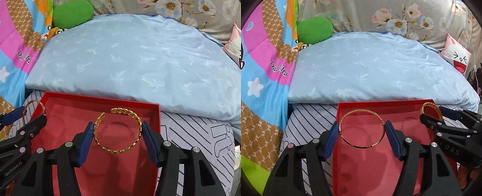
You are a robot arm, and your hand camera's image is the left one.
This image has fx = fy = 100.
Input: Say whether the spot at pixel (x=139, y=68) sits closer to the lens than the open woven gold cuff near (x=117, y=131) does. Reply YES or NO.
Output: NO.
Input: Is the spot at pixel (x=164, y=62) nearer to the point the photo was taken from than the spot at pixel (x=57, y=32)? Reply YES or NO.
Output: YES.
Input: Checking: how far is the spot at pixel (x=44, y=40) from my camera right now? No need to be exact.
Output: Estimated at 14 inches.
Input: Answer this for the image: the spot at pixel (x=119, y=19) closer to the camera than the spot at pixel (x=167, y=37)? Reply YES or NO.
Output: NO.
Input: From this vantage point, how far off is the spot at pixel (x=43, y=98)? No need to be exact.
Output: Roughly 7 inches.
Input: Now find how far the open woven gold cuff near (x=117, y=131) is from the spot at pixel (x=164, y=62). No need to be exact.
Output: It's about 9 inches.
